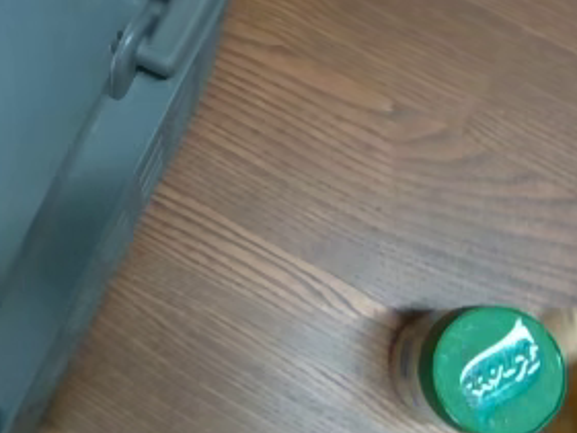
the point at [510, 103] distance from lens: 46.1 centimetres
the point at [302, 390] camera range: 41.2 centimetres
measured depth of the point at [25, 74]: 41.8 centimetres
